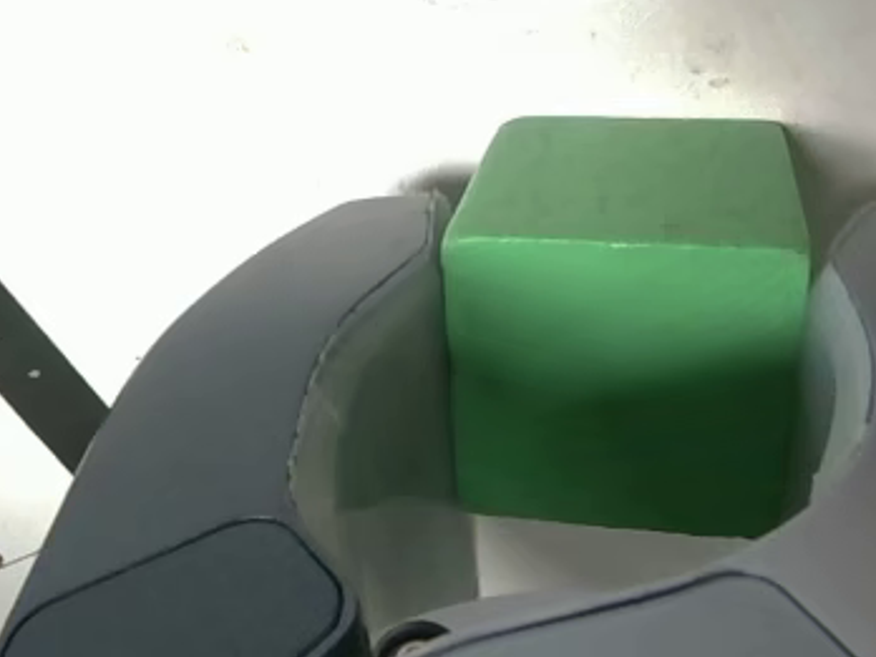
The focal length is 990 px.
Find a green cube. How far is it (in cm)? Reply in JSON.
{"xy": [630, 323], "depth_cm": 10.4}
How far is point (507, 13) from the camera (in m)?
0.14
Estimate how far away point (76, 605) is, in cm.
7.1
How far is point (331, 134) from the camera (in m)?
0.15
